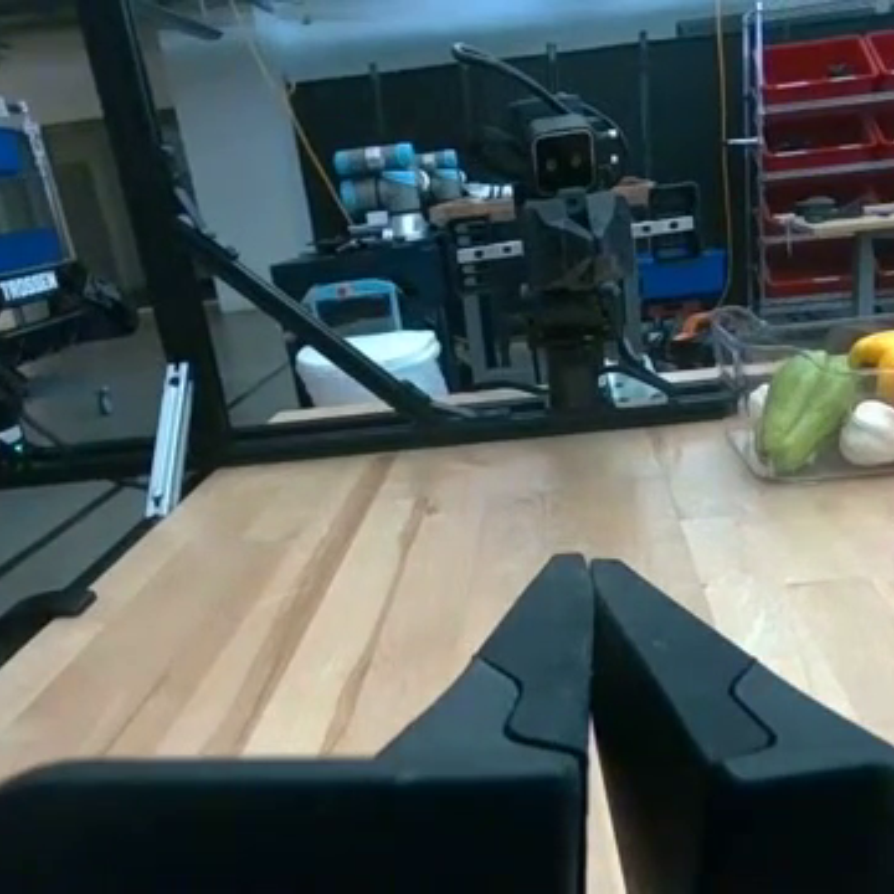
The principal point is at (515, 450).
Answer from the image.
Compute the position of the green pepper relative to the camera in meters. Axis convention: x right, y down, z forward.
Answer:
(0.209, -0.032, 0.593)
